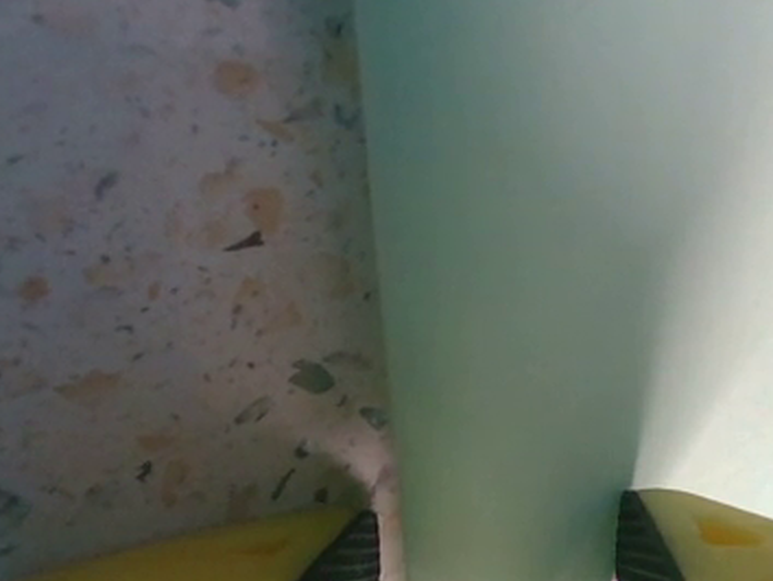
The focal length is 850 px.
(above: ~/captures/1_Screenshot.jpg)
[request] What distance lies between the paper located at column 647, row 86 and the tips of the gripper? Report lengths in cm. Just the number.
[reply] 5.0
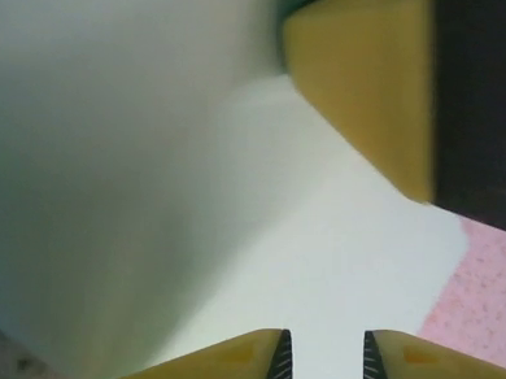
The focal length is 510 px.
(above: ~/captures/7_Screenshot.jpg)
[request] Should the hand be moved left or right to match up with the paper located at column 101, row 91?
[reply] left
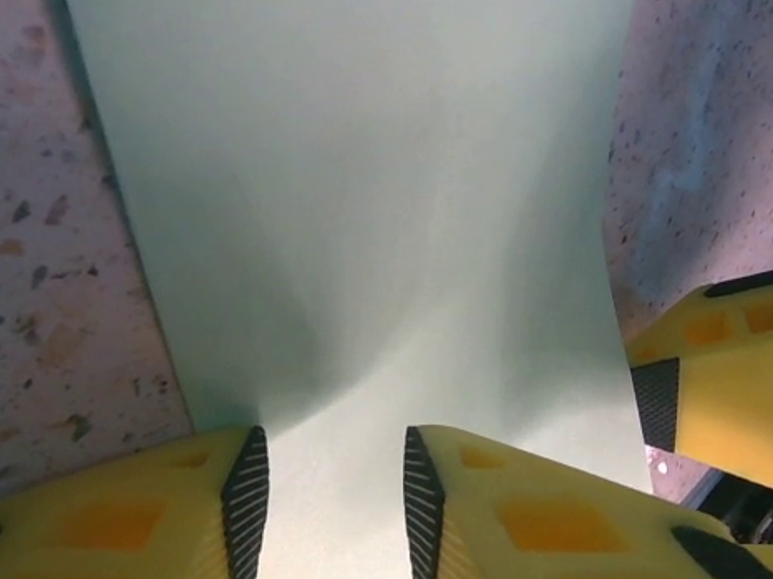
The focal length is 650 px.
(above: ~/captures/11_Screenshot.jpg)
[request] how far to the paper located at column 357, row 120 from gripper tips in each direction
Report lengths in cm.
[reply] 0.3 to the right; 4.6 up; 1.3 forward
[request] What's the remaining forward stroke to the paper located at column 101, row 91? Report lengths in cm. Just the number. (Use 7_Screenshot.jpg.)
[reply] 0.8
